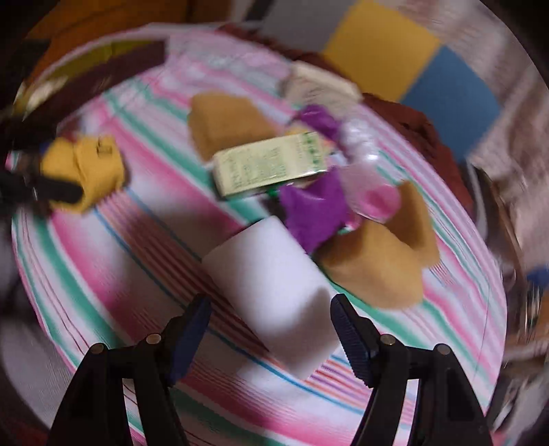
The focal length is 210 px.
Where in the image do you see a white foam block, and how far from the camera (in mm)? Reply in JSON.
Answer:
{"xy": [275, 288], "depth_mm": 111}

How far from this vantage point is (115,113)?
0.521 ft

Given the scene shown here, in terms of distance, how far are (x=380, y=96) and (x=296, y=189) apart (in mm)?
846

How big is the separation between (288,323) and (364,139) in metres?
0.203

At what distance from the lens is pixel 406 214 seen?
0.146 m

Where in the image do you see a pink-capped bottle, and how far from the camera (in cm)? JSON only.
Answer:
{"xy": [371, 185], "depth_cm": 14.3}

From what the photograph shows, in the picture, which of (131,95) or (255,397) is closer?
(255,397)

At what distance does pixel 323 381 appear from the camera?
0.120 m

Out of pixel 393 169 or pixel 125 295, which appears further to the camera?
pixel 393 169

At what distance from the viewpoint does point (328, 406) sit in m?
0.113

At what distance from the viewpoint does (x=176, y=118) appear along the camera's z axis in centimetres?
17.5

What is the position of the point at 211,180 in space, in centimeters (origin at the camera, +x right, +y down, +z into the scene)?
(-4.6, -4.6, 15.7)

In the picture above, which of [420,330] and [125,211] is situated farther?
[420,330]

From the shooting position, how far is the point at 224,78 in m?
0.228

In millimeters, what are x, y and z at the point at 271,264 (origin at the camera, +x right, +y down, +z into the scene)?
(1, 14, 115)

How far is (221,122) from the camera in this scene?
14.3 cm

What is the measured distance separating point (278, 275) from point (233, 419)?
0.327 feet

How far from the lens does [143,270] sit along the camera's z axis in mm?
118

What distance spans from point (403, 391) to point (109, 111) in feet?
1.057
